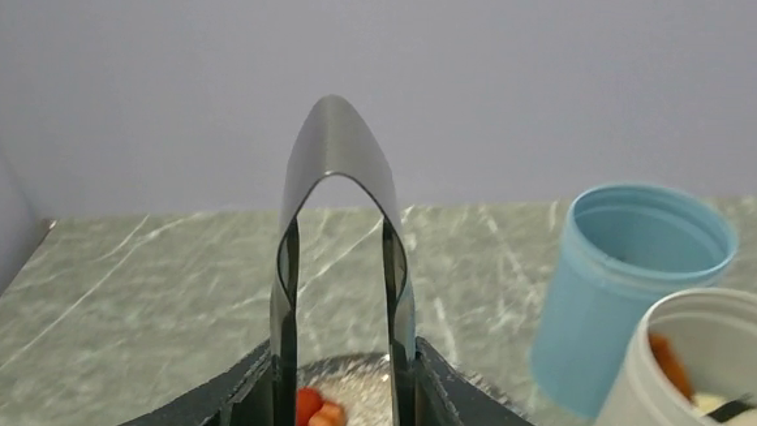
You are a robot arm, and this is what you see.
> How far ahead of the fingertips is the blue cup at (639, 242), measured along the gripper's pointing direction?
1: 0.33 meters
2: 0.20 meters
2: 0.20 meters
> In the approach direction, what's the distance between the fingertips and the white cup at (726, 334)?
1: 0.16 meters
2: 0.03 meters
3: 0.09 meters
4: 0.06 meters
3: 0.09 meters
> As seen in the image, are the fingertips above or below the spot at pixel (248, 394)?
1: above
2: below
1: above
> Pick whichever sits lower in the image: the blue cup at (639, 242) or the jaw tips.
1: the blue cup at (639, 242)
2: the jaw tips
2: the jaw tips
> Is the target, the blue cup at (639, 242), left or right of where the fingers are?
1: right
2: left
1: right
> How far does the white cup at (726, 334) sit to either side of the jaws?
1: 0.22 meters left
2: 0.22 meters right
2: 0.22 meters right
